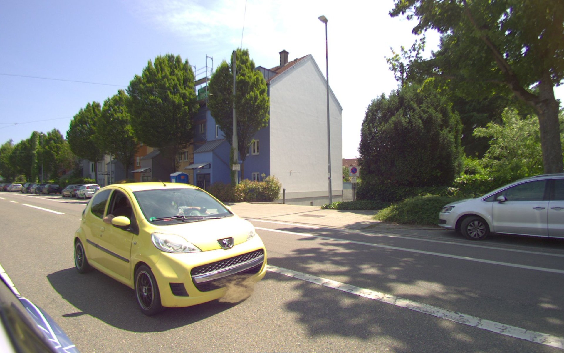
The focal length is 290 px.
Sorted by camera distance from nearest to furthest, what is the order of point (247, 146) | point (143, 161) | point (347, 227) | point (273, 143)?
point (347, 227) < point (247, 146) < point (273, 143) < point (143, 161)

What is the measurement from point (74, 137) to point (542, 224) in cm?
4851

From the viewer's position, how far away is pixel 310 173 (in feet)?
91.3

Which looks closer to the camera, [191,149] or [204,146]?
[204,146]

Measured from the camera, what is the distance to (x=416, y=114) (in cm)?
1435

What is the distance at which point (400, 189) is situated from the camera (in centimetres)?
1519

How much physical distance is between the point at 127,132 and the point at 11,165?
161 ft

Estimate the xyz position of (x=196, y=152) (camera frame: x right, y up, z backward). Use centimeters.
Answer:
(-738, 202, -2650)

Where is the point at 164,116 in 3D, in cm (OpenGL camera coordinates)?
(-1005, 511, -2602)

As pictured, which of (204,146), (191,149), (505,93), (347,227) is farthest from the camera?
(191,149)

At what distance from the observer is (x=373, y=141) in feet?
50.1

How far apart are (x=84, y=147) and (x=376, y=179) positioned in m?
41.3

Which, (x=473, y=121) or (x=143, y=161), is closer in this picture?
(x=473, y=121)

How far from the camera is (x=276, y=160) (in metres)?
24.3

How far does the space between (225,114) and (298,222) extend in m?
12.9

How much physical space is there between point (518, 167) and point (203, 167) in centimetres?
2117

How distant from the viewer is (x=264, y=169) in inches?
948

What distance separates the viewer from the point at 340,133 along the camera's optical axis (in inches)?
1266

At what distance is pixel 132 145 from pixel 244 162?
1962 cm

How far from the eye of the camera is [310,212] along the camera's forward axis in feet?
48.3

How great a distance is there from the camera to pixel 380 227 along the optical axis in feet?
33.0

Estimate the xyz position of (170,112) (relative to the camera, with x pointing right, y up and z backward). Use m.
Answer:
(-9.55, 5.42, -26.12)
